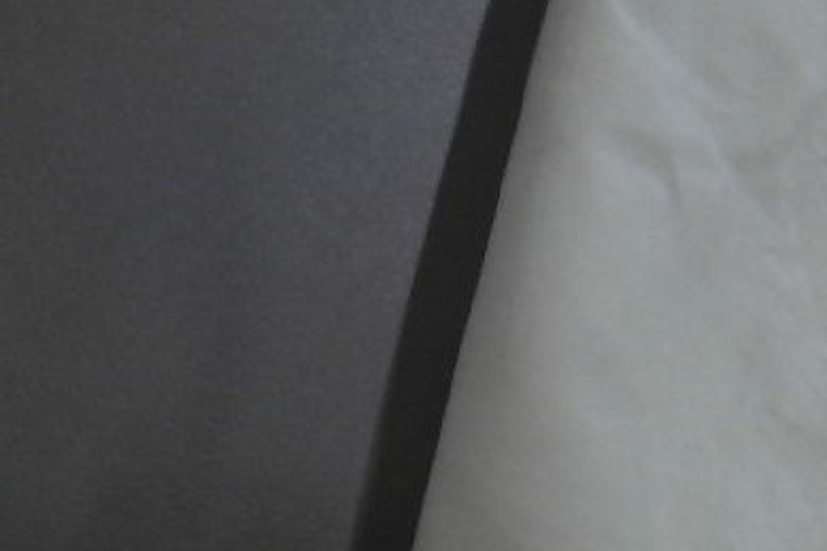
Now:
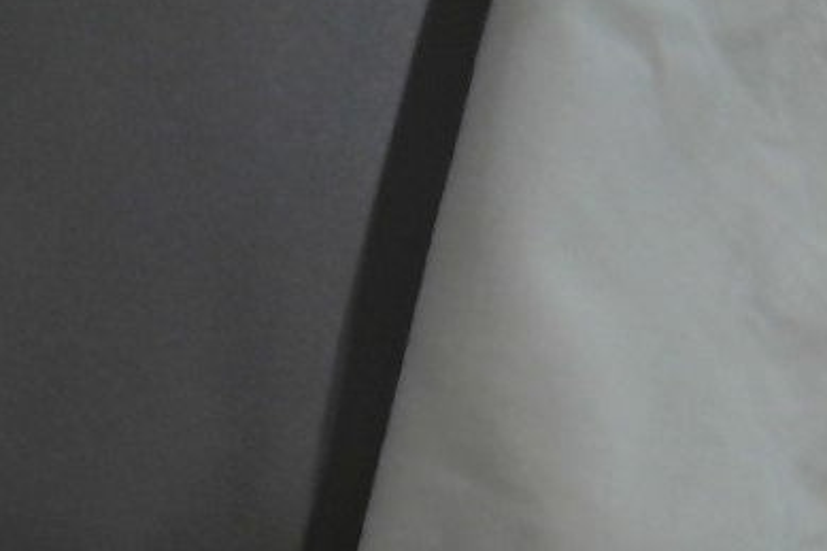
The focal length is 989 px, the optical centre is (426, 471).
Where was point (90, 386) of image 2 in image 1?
[135, 511]
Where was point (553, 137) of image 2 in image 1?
[576, 264]
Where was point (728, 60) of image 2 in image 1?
[739, 179]
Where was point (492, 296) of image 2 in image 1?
[518, 420]
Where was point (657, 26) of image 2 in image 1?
[674, 152]
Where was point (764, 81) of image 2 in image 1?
[773, 197]
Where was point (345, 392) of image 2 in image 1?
[375, 507]
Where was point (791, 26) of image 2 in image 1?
[800, 142]
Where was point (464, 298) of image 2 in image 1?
[492, 422]
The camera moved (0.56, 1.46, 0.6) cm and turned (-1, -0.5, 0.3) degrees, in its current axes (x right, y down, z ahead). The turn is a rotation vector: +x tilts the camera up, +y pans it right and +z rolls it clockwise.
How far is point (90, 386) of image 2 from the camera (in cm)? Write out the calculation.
Same point in image 1: (135, 511)
Lens distortion: small
Without the rotation = (135, 511) rotated by (1, 0.5, -0.3) degrees = (145, 495)
Shift in y = 495 - 386 = 109 px
Pixels from centre = 495 - 471 = 24 px
Depth = (focal length * move down - pixels from centre * move ahead) / shift = (989 * 1.46 - 24 * 0.6) / 109 = (1443.94 - 14.4) / 109 = 1429.54 / 109 = 13.1 cm
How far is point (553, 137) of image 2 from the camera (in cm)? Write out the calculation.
Same point in image 1: (576, 264)
Lens distortion: small
Without the rotation = (576, 264) rotated by (1, 0.5, -0.3) degrees = (584, 245)
Shift in y = 245 - 137 = 108 px
Pixels from centre = 245 - 471 = -226 px
Depth = (focal length * move down - pixels from centre * move ahead) / shift = (989 * 1.46 - (-226) * 0.6) / 108 = (1443.94 - (-135.6)) / 108 = 1579.54 / 108 = 14.6 cm
